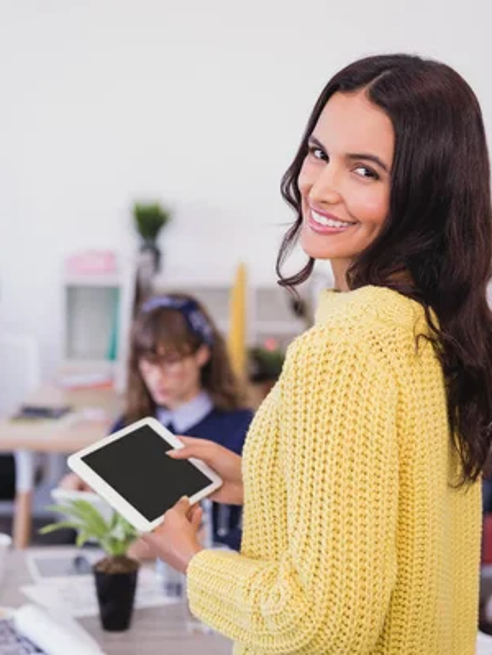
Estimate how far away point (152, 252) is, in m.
4.371
